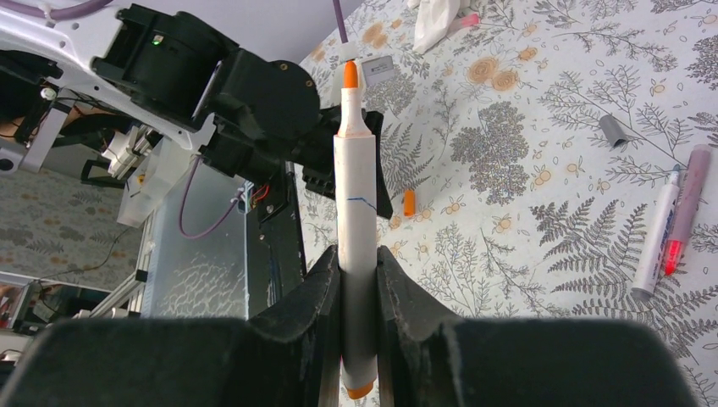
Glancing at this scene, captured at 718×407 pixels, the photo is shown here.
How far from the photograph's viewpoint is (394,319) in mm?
76

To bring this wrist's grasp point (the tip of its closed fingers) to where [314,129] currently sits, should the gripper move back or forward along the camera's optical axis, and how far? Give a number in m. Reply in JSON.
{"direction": "forward", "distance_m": 0.201}

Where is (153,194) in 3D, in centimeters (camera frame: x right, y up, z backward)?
(-57.4, 3.6, -100.0)

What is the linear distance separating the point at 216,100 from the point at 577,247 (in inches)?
12.68

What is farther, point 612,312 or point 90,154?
point 90,154

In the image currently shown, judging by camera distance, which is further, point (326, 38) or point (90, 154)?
point (90, 154)

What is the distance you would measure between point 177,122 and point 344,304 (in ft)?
0.85

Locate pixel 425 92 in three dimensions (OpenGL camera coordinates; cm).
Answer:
(8.8, 16.0, -50.9)

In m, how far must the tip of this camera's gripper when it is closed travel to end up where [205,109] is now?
0.21

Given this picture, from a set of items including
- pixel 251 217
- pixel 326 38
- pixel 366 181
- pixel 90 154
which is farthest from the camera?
pixel 90 154

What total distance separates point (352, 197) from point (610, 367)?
0.08 metres

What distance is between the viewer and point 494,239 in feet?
1.20

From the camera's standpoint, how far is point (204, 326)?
1.33 inches

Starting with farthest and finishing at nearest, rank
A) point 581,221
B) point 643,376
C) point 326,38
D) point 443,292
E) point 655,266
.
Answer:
point 326,38
point 443,292
point 581,221
point 655,266
point 643,376

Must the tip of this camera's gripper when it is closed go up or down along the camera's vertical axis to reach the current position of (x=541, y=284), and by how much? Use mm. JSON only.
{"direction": "down", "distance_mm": 49}

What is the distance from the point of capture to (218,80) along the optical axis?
281 mm

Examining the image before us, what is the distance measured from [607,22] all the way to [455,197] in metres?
0.24

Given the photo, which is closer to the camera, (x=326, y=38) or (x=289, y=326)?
(x=289, y=326)

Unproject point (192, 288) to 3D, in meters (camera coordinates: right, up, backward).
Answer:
(-0.330, -0.157, -0.707)

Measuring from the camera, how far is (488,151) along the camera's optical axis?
1.341 ft

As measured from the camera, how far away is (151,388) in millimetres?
30

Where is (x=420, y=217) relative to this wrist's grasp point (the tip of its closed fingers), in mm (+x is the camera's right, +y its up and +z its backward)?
(69, 7, -283)

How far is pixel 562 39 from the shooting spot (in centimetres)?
40.3

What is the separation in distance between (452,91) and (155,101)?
1.137 feet

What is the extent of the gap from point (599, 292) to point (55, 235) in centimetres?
257.1

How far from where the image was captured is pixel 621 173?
12.37 inches

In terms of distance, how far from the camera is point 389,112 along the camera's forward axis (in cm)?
54.3
